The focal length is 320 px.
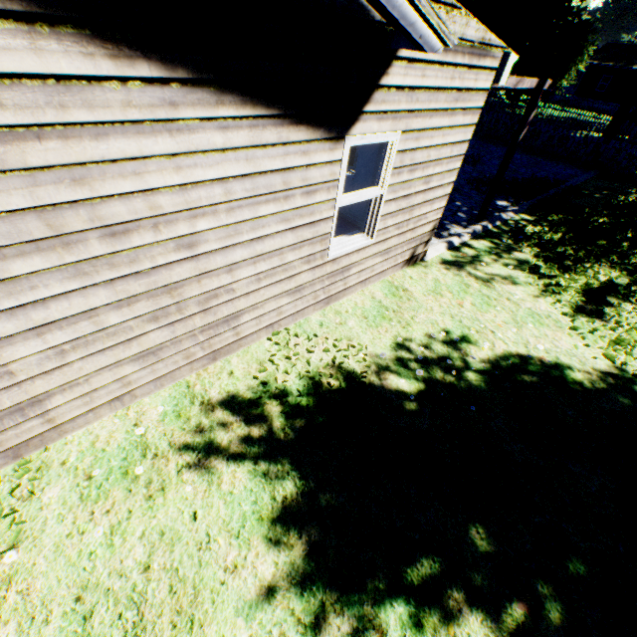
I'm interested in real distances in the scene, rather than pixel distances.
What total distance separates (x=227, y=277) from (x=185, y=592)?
283 centimetres

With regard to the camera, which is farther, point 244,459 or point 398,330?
point 398,330

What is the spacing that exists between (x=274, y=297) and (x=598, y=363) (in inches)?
205

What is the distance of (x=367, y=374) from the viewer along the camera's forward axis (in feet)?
14.3

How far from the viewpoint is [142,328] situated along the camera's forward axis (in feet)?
10.5

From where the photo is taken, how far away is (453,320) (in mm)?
5457

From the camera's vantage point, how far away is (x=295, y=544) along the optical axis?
9.29 ft

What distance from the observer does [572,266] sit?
7492 millimetres

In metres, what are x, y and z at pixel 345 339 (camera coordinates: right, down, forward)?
(0.41, 0.32, 4.83)

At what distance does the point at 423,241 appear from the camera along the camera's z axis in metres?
6.46

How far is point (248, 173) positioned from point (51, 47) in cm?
150

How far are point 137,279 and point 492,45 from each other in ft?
17.7

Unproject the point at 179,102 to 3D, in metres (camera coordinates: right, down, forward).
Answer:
(-1.02, -1.59, 2.34)

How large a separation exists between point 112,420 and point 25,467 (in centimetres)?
77

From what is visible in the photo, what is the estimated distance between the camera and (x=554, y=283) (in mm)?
6719

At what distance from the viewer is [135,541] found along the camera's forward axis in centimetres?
272

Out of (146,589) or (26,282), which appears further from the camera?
(146,589)

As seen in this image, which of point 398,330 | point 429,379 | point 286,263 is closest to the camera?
point 286,263

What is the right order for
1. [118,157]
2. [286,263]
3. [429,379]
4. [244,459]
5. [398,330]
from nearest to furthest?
[118,157], [244,459], [286,263], [429,379], [398,330]

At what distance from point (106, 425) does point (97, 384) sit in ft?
1.81

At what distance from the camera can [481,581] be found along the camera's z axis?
9.12 ft

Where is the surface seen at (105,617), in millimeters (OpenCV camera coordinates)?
(-1587, 2223, 2367)

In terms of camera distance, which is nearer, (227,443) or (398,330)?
(227,443)
